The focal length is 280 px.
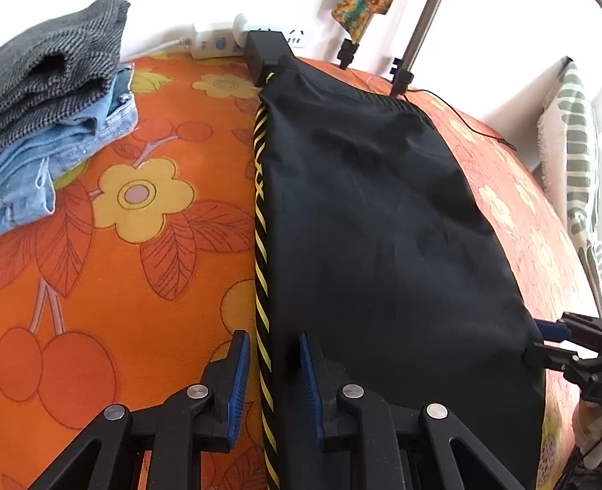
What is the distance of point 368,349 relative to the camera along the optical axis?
13.3 centimetres

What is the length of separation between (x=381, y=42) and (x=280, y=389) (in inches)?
19.21

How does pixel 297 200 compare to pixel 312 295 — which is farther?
pixel 297 200

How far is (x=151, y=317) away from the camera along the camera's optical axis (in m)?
0.11

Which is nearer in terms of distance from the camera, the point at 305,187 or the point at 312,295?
the point at 312,295

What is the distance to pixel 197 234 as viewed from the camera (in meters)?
0.14

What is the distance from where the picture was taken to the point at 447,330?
0.15 meters

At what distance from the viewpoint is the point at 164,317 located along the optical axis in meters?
0.12

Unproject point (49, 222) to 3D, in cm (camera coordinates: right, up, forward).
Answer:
(-15.2, 1.8, 11.8)

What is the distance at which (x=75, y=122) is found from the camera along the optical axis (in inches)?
3.94

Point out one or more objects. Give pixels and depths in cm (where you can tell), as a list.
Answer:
- black pants [370, 219]: 18.0 cm
- grey garment [19, 71]
- folded jeans [27, 179]

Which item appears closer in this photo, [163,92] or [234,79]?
[163,92]

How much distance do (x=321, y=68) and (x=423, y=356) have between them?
375 millimetres

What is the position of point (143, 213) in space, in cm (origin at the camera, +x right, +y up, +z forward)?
(-9.0, 2.0, 14.2)

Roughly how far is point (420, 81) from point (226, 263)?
52.6 centimetres

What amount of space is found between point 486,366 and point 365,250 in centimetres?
12.0

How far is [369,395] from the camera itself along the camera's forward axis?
0.236 ft

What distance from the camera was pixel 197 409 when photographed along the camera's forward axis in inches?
2.51
